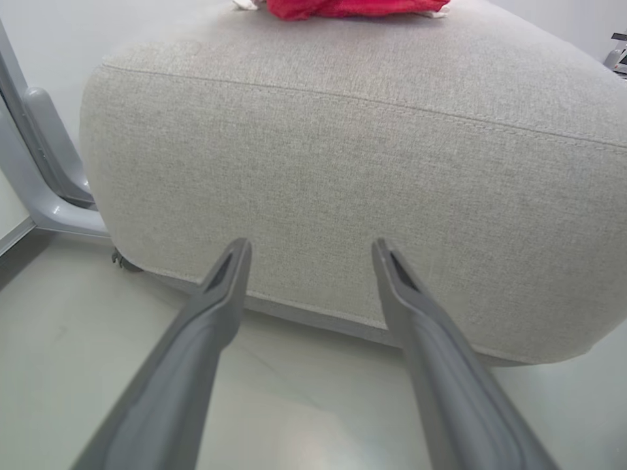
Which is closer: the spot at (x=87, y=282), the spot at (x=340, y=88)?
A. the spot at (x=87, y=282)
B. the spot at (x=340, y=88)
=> B.
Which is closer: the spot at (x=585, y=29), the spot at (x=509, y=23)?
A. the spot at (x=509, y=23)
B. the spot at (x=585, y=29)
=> A.
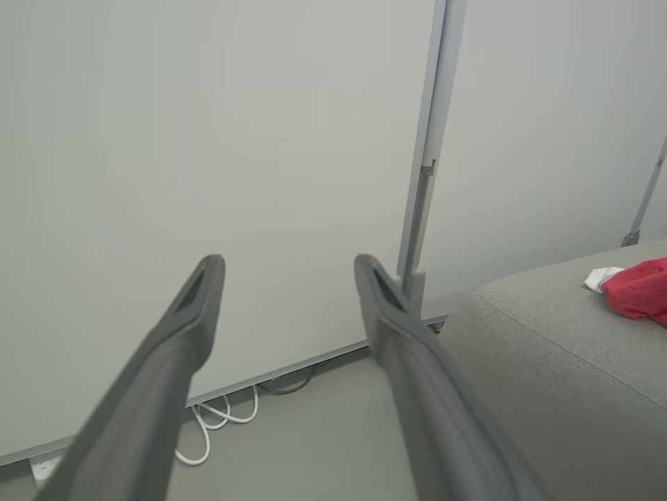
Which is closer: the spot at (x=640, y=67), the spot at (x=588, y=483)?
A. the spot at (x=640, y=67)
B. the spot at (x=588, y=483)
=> B.
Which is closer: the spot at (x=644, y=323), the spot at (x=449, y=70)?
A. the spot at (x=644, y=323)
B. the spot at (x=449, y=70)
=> A.
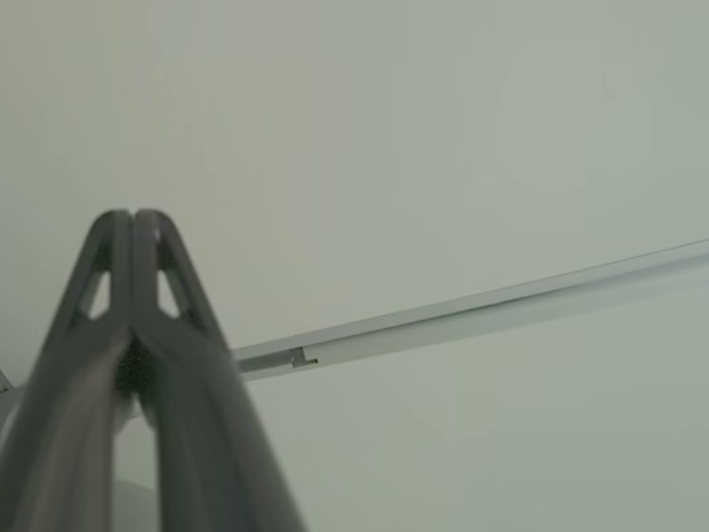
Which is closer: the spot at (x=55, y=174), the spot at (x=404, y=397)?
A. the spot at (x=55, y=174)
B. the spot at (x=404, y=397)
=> A.
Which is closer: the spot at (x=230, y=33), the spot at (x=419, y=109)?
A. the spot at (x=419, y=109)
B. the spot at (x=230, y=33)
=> B.
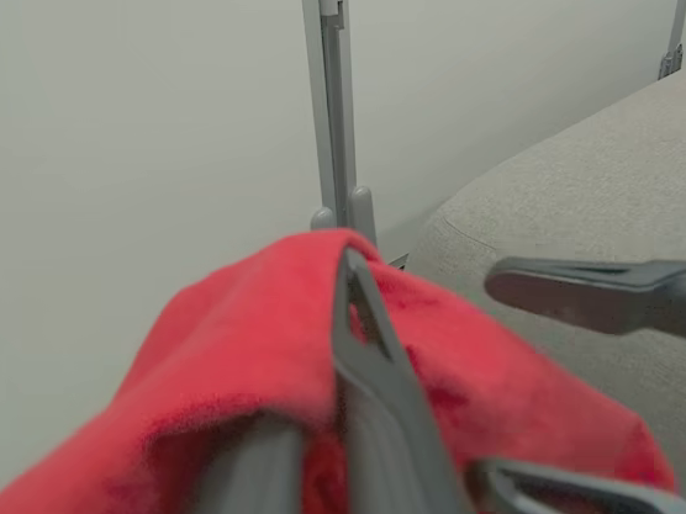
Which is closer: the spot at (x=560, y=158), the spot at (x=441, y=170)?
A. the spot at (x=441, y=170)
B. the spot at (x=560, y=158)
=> B.
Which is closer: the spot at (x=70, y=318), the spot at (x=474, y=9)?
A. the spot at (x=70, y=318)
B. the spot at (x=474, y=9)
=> A.
